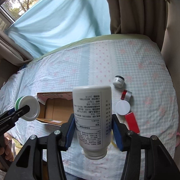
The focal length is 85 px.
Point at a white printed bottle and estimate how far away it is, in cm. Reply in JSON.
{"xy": [93, 119], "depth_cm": 8.4}
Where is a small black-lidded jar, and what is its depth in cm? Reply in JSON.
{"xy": [118, 81], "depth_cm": 39.7}
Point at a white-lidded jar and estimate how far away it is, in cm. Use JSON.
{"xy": [123, 107], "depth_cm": 36.5}
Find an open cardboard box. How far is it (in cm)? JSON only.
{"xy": [57, 109], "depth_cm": 51.5}
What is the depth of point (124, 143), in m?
0.06
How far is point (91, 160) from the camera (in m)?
0.35
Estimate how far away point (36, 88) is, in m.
0.66
